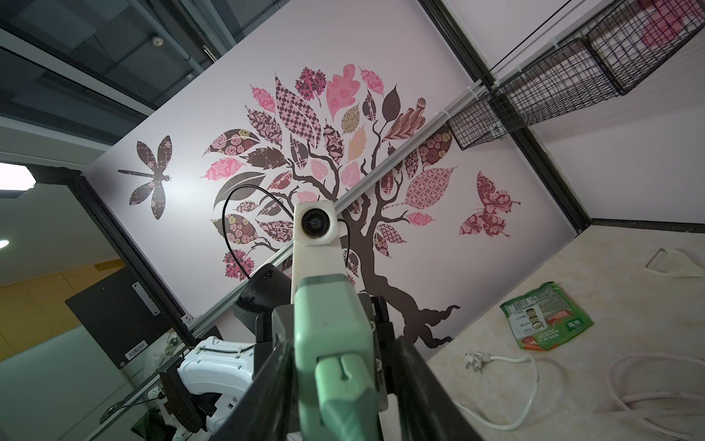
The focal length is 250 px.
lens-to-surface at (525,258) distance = 0.703 metres
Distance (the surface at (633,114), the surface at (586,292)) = 0.331 metres
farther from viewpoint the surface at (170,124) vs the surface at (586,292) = The surface at (170,124)
